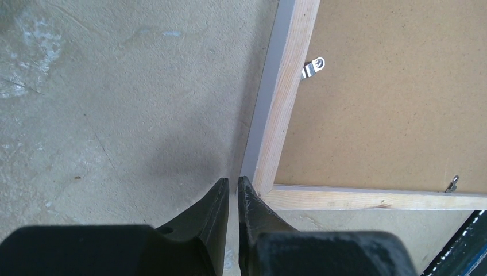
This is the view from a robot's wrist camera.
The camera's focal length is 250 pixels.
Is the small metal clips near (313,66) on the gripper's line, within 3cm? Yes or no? no
